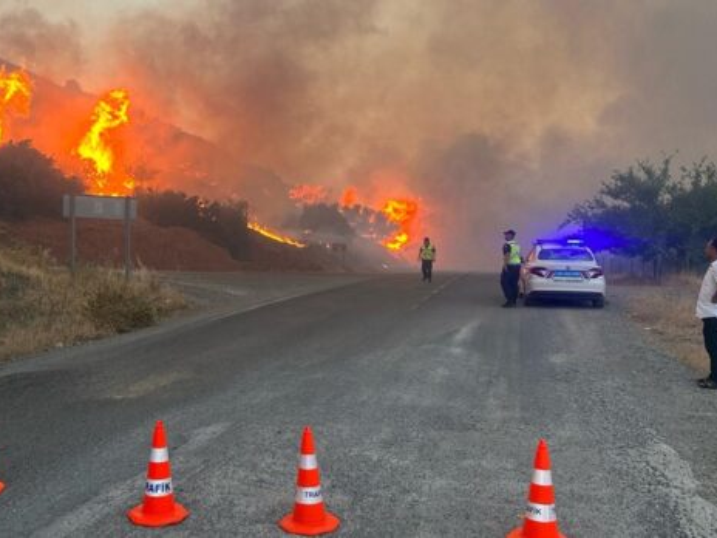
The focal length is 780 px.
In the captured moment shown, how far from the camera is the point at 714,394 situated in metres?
8.48

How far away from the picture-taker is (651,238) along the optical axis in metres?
30.0

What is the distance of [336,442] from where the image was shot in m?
6.14

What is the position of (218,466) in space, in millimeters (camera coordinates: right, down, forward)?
(-994, 1399, 5458)

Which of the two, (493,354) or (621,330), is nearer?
(493,354)

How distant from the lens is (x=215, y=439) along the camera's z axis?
244 inches

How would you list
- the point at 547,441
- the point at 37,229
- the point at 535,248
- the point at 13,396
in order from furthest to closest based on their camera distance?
the point at 37,229
the point at 535,248
the point at 13,396
the point at 547,441

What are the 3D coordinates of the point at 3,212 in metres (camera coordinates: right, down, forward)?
(-17.66, -2.81, 37.43)

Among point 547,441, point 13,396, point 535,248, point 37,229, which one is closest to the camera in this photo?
point 547,441

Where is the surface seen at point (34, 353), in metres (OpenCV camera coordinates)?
(-4.68, 1.22, 10.91)

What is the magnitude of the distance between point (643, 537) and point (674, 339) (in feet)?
30.6

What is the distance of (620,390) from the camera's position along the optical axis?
340 inches

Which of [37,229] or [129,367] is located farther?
[37,229]

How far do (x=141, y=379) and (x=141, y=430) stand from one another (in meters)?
2.47

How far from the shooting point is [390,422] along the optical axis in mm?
6853

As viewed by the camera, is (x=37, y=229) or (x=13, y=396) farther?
(x=37, y=229)

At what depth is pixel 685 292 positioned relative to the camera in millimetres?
22094

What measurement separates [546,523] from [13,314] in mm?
12028

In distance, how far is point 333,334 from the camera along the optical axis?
12839mm

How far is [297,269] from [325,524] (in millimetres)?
41031

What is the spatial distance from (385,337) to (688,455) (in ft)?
21.7

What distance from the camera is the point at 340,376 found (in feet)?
29.7

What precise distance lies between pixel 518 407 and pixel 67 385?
485 centimetres
